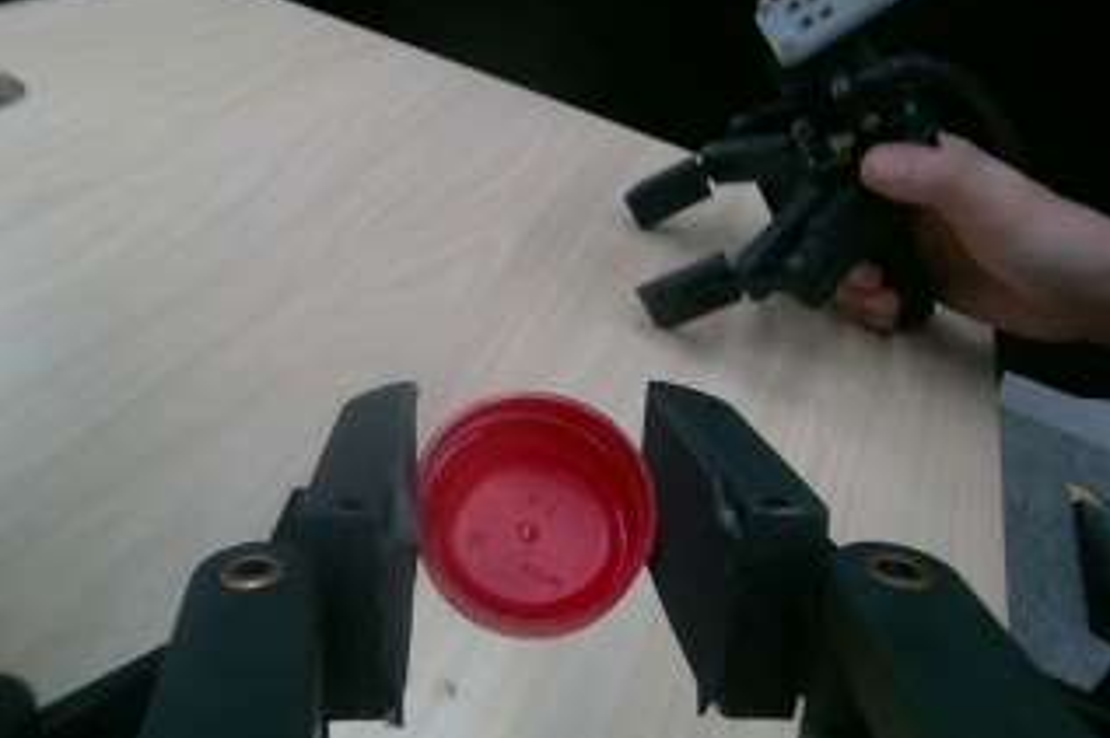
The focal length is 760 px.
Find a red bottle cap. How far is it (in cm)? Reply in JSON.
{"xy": [533, 477], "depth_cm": 9.9}
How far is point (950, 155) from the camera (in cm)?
28.5
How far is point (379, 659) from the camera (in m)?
0.076
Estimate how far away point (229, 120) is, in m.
0.410
